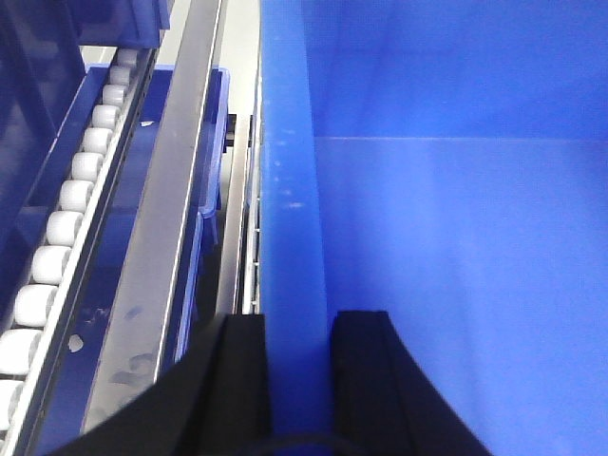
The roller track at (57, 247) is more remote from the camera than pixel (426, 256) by 91 mm.
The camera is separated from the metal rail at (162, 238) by 345 mm.
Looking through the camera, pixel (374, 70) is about 274 mm away.
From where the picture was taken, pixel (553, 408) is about 250 mm away.
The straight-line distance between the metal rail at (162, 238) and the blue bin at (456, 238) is 204 mm.
